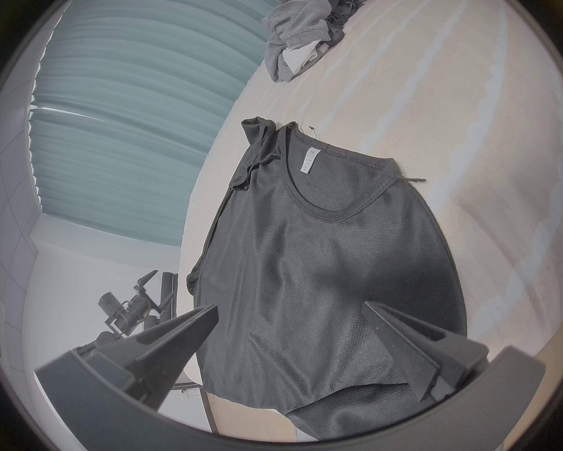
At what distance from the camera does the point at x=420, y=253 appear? The depth is 0.078 m.
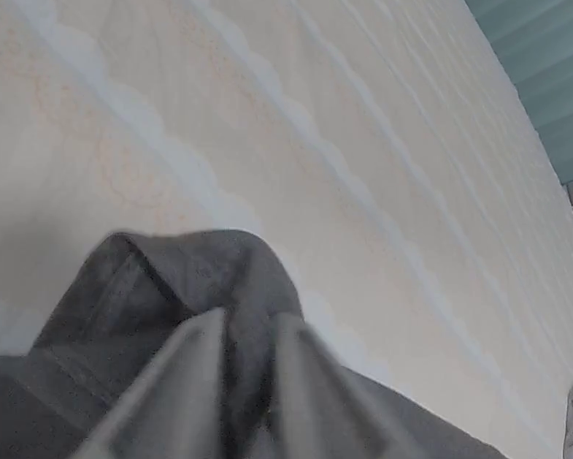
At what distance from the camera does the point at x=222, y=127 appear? The depth is 0.151 m.
